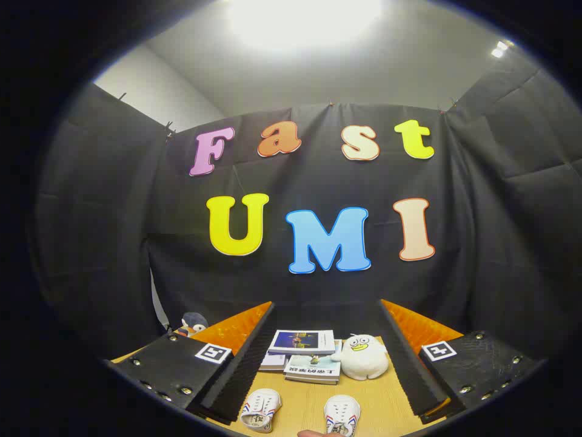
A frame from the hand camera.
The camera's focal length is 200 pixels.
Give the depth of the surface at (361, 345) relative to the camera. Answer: The distance between the camera and the surface at (361, 345) comes out to 45.1 cm.
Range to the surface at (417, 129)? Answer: Seen from the camera, the surface at (417, 129) lies at a depth of 73.7 cm.
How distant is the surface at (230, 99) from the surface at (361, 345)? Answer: The vector from the surface at (361, 345) to the surface at (230, 99) has a length of 274.1 cm.
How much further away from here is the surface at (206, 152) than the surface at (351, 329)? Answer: The depth of the surface at (206, 152) minus the depth of the surface at (351, 329) comes out to 30.2 cm.
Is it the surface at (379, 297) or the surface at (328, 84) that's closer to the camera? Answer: Of the surface at (379, 297) and the surface at (328, 84), the one in front from the camera's view is the surface at (379, 297).
